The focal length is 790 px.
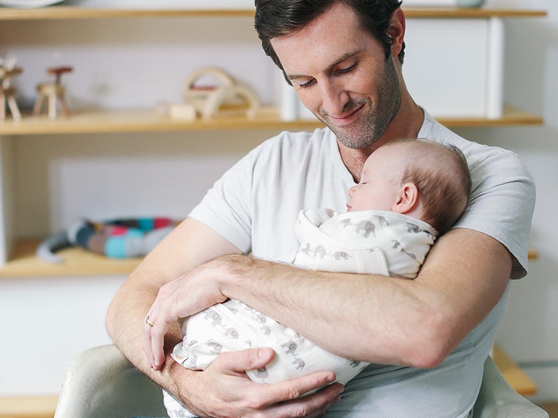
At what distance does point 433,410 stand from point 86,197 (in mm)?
1844

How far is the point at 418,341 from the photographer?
110 centimetres

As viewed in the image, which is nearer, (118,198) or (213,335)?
(213,335)

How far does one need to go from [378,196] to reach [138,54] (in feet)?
5.69

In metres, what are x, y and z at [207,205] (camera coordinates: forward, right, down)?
(1.71, -0.15, -0.01)

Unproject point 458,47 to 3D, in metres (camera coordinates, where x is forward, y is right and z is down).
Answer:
(2.54, 0.58, -0.52)

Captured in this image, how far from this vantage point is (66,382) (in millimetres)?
1456

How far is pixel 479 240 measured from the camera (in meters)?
1.25

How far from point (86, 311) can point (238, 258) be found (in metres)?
1.54

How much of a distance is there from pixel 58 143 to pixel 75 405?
5.28 ft

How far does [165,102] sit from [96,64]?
28 cm

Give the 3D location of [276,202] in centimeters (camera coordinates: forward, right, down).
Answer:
(163, -1, -1)

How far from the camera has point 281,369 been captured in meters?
1.22

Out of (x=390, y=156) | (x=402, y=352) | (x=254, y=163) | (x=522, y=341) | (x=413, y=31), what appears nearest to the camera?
(x=402, y=352)

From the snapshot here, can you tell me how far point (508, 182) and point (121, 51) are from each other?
5.92ft

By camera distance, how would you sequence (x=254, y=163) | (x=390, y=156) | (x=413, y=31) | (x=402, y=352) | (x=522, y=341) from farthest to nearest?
(x=522, y=341) > (x=413, y=31) > (x=254, y=163) > (x=390, y=156) > (x=402, y=352)

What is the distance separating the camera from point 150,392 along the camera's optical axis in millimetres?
1623

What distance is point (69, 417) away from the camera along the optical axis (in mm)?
1398

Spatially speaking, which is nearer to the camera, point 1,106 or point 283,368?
point 283,368

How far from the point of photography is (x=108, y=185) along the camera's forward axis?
2.89 metres

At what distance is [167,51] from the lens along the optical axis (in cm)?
282

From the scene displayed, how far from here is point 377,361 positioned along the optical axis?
45.2 inches

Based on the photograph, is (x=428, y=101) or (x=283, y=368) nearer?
(x=283, y=368)
